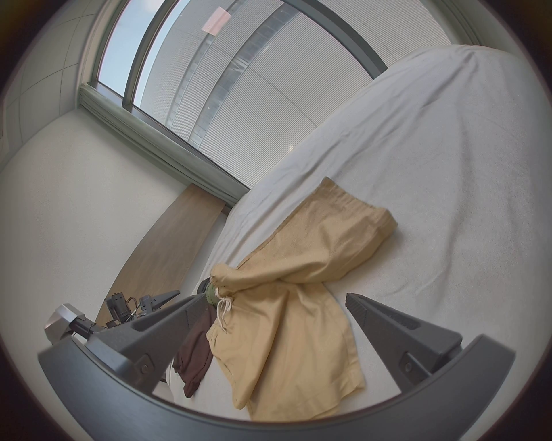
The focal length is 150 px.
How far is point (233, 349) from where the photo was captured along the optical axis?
0.860ft

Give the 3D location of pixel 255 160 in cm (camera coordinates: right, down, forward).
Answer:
(-17.3, -51.3, 120.7)

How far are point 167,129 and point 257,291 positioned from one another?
162.6cm

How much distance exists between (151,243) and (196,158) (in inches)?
30.19

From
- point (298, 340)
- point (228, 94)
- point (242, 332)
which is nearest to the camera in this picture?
point (298, 340)

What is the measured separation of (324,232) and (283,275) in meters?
0.107

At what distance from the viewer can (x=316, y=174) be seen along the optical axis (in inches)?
16.92

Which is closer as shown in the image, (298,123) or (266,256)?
(266,256)

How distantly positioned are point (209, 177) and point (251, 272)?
1.168 m

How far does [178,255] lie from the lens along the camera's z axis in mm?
931

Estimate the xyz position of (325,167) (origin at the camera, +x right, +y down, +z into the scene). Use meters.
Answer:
(0.147, -0.157, 0.412)

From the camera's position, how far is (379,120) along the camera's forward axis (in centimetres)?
31.1

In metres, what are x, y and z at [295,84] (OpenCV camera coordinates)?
(0.135, -0.902, 0.773)

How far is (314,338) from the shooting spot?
0.157 metres

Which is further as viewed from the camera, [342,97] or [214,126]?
[214,126]

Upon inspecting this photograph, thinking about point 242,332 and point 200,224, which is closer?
point 242,332

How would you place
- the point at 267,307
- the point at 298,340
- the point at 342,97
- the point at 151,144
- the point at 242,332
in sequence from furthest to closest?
the point at 151,144 → the point at 342,97 → the point at 242,332 → the point at 267,307 → the point at 298,340

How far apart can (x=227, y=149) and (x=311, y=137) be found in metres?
0.754

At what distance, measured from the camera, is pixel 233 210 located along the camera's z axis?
1274mm

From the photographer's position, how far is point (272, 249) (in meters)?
0.390

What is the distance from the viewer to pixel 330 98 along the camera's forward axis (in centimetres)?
80.0

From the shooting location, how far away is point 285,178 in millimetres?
656

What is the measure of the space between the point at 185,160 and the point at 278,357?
1.398 metres
